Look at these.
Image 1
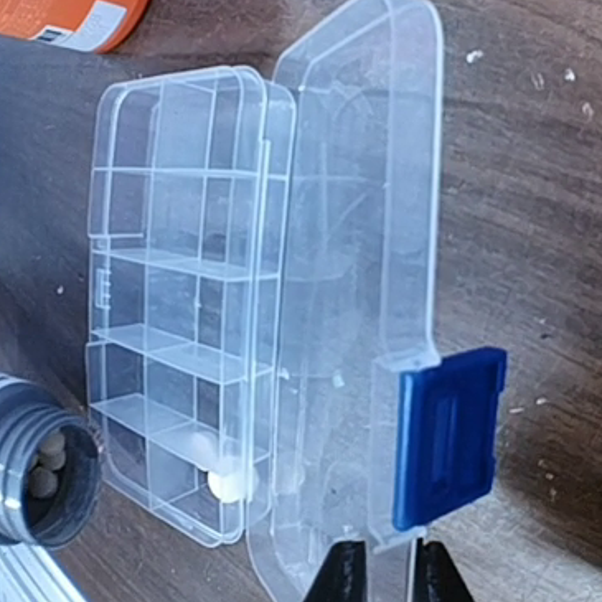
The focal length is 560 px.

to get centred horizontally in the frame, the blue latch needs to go left.
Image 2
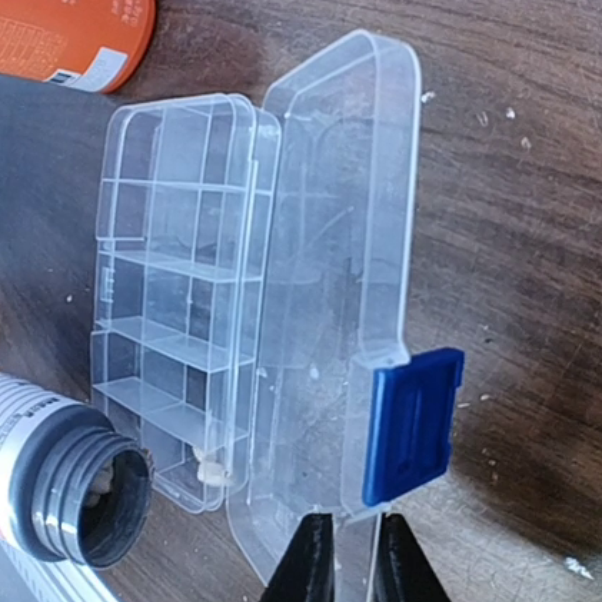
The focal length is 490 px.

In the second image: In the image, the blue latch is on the right.
